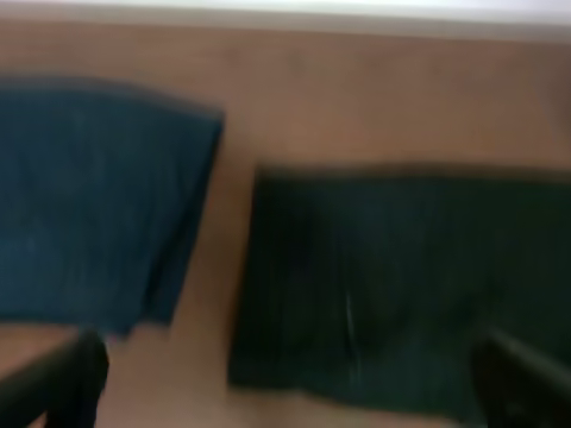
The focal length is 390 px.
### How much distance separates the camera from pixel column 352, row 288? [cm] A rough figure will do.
Depth: 38 centimeters.

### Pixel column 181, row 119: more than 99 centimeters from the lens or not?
No.

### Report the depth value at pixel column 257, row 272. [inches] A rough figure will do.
The camera is 15 inches from pixel column 257, row 272.

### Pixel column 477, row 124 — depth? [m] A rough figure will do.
Around 0.49 meters.

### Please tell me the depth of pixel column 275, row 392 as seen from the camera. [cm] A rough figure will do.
Looks like 34 centimeters.

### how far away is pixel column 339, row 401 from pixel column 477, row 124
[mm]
roughly 380 millimeters

